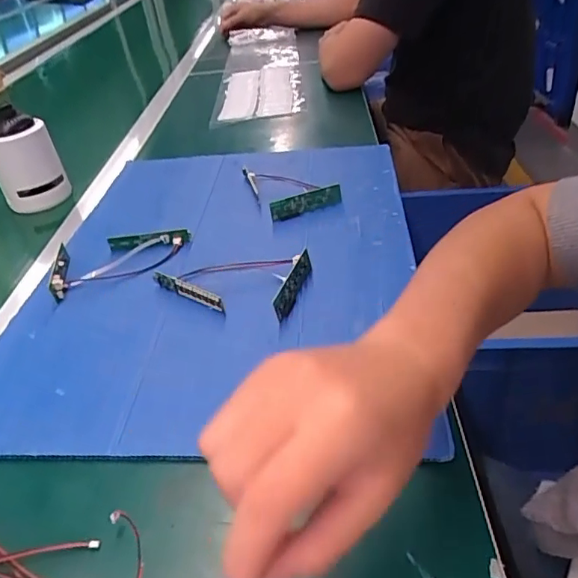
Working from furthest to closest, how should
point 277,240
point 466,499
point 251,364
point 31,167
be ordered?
point 31,167, point 277,240, point 251,364, point 466,499

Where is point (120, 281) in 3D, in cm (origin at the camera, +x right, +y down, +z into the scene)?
(-15.8, -0.7, 49.2)

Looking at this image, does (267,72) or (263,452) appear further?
(267,72)

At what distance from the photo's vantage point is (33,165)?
628 millimetres

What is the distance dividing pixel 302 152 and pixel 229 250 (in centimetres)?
21.9

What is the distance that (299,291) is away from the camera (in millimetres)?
454

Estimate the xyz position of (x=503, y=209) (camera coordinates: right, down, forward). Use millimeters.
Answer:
(156, -58, 379)

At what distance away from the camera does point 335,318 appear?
1.432ft

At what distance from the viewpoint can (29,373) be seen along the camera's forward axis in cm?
41.5

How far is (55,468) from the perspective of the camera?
0.34 meters

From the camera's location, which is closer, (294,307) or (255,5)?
(294,307)

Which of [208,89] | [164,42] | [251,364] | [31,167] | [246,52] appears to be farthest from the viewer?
[164,42]

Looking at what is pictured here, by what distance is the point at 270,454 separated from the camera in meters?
0.18

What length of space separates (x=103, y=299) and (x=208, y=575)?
26.9cm

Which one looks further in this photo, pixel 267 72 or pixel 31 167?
pixel 267 72

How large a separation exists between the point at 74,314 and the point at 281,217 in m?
0.23

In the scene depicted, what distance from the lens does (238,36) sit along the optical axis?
1.15 meters

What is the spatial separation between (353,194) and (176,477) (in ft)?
1.18

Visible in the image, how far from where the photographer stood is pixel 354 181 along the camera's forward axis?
1.942 ft

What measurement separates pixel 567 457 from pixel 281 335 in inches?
22.51

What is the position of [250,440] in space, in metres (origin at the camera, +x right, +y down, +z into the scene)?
(-0.014, 0.055, 0.192)

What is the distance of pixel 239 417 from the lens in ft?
0.67

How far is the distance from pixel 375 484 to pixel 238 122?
2.278ft
